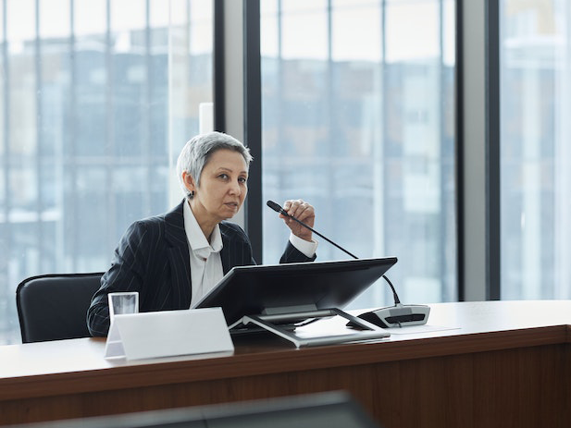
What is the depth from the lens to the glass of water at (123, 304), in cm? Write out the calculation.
Edge pixels: (108, 305), (139, 305)
Real size across the line of sight ≈ 7.1 cm
Size in the image = 139 - 108 = 31 px
Focal length ≈ 2200 px
Depth = focal length · real size / size in the image = 2200 · 7.1 / 31 = 503.9 cm
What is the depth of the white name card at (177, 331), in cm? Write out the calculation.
Edge pixels: (107, 339), (229, 329)
Real size across the line of sight ≈ 27.4 cm
Size in the image = √((229 - 107)² + (339 - 329)²) = 122 px
Depth = focal length · real size / size in the image = 2200 · 27.4 / 122 = 494.1 cm
